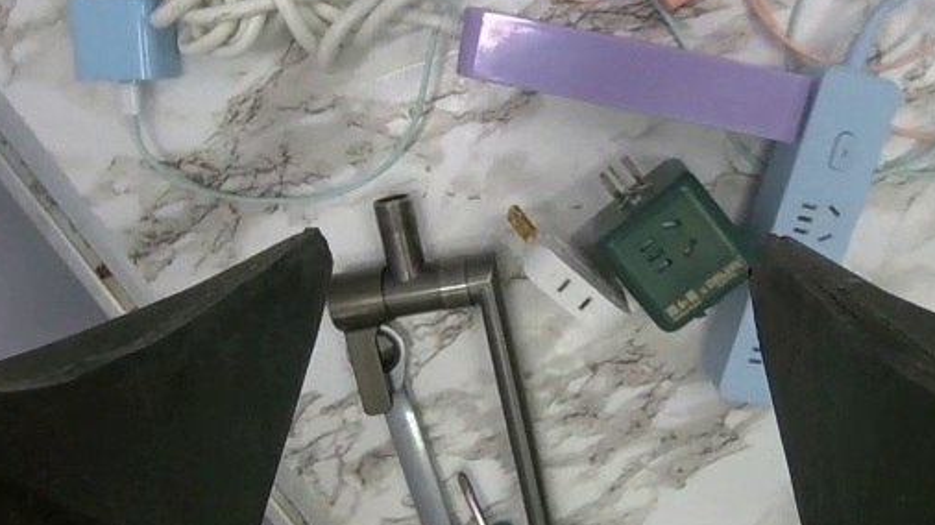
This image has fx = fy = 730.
(1) If the gripper was sweeping leftward in the camera view to line up with the light blue power strip seen at (817, 180) and stopped now, which describes its error, overshot or stopped short?
Solution: Overshot.
(2) If the picture were flipped upside down, would the light blue power strip seen at (817, 180) be above the white plug seen at (562, 274)?
Solution: No.
(3) Rotate this picture by 180°. Which side is the light blue power strip seen at (817, 180) on relative to the white plug seen at (562, 274), right or left?
Solution: Left.
(4) Trimming the image upward from its lower edge, which of the light blue power strip seen at (817, 180) or the purple strip seen at (599, 69) is the last to be trimmed off?
Solution: The purple strip.
